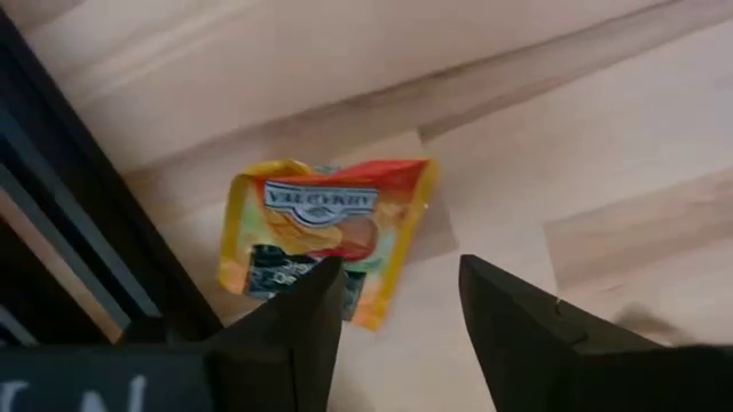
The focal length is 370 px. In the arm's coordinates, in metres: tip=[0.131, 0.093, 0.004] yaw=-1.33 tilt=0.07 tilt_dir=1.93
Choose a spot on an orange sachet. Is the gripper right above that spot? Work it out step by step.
Orange sachet: pixel (324, 234)
Going straight down, the gripper lands at: (402, 247)
Error right in the image ≈ -0.025 m
Error up in the image ≈ 0.005 m
Image right, in the arm's axes = (cos(yaw), sin(yaw)) = (cos(-1.33), sin(-1.33)) = (0.238, -0.971)
Image up, in the arm's axes = (-sin(yaw), cos(yaw)) = (0.971, 0.238)
Move = error right × image right + error up × image up = -0.025 × (0.238, -0.971) + 0.005 × (0.971, 0.238) = (-0.001, 0.025) m
Goal = tip + move = (0.131, 0.093) + (-0.001, 0.025) = (0.130, 0.118) m
Length of the move = √((-0.001)² + 0.025²) = 0.025 m
Lined up (within 0.02 m)? 0.025 ≥ 0.02, so no
